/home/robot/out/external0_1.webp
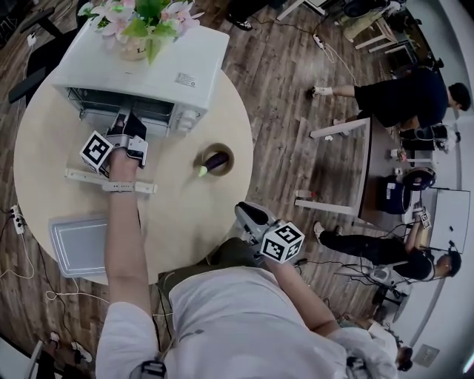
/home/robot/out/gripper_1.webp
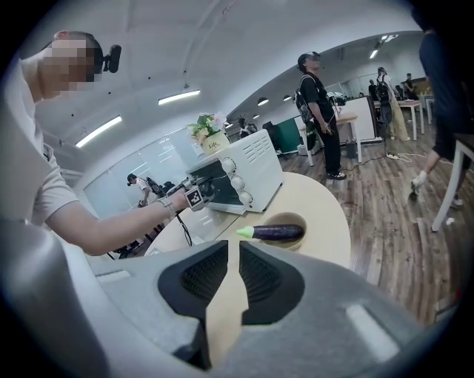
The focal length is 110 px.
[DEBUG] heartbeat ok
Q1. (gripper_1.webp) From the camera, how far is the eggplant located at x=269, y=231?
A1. approximately 24 centimetres

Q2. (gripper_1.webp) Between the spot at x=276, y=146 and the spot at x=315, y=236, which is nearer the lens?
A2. the spot at x=315, y=236

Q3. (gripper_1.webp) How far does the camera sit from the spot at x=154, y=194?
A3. approximately 222 centimetres

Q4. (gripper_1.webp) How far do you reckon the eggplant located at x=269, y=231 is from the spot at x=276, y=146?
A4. approximately 353 centimetres

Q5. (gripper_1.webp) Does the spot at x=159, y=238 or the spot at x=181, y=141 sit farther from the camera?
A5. the spot at x=181, y=141

